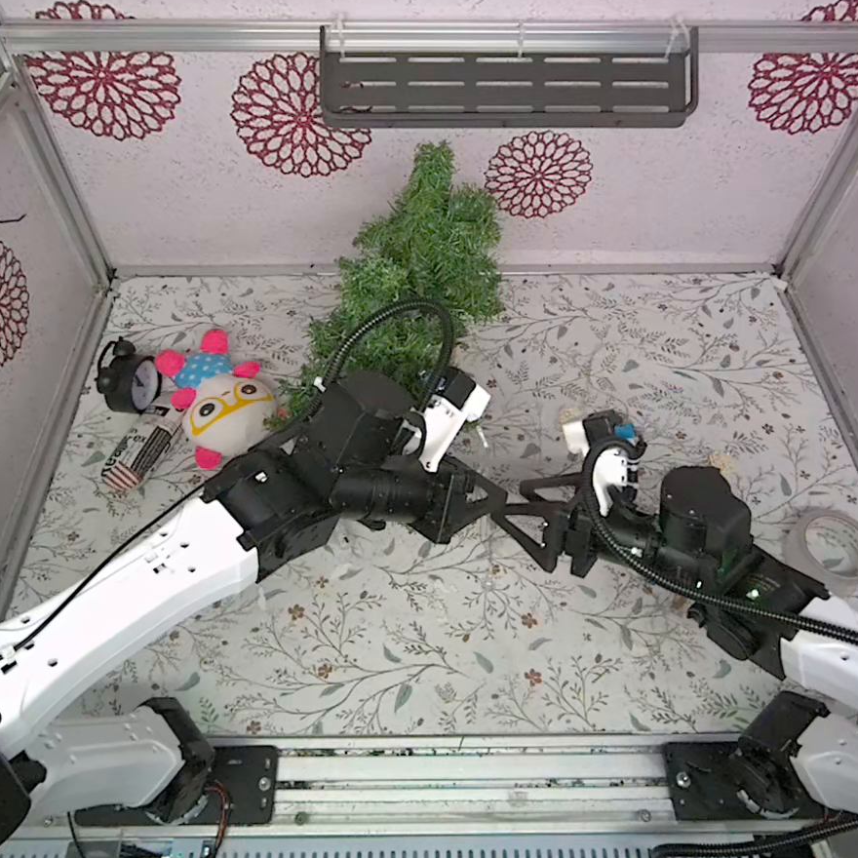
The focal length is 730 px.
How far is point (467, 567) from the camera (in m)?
0.912
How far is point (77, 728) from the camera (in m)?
0.547
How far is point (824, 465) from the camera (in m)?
1.002
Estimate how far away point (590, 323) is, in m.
1.170
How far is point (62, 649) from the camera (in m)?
0.431
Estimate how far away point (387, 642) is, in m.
0.854
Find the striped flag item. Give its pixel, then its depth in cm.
(130, 460), 96.6 cm
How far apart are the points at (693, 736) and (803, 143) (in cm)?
84.5
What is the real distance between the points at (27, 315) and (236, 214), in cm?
34.6
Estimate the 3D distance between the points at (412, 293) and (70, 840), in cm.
68.8
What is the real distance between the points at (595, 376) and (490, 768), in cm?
55.5
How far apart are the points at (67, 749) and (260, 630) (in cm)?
35.2
